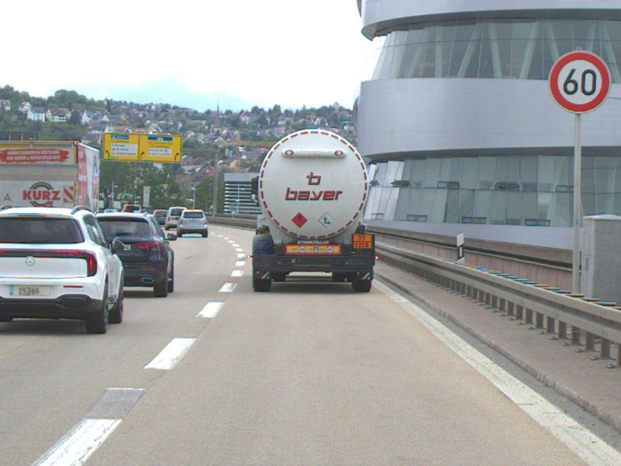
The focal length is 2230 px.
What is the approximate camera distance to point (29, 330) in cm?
3038

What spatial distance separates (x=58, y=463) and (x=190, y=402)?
16.7ft

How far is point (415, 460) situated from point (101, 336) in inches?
581

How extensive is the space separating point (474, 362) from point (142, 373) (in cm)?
433

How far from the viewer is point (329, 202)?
1776 inches

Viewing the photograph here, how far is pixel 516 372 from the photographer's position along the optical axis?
2346 centimetres

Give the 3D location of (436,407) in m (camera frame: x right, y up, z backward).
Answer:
(1.06, -1.46, -18.70)

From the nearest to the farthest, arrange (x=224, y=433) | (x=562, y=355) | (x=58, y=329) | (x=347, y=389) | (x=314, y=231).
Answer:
(x=224, y=433) → (x=347, y=389) → (x=562, y=355) → (x=58, y=329) → (x=314, y=231)

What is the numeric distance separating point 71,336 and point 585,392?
10494 millimetres

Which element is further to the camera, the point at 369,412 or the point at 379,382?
the point at 379,382

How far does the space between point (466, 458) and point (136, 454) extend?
219cm

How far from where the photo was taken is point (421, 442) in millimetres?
15848

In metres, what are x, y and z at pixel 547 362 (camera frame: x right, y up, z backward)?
(2.55, -1.39, -23.93)

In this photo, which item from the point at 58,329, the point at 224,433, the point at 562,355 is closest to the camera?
the point at 224,433

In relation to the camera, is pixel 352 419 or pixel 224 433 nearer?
pixel 224 433

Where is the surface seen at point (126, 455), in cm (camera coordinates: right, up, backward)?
(-122, -146, -1471)

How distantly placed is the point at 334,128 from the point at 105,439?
29944 mm

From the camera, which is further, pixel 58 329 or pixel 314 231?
pixel 314 231

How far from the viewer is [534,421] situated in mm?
17634

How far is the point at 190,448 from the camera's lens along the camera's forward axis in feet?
49.9

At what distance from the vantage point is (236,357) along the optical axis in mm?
25264

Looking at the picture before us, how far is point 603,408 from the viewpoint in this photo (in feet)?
60.9

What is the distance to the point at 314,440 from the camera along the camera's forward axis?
15.8 meters
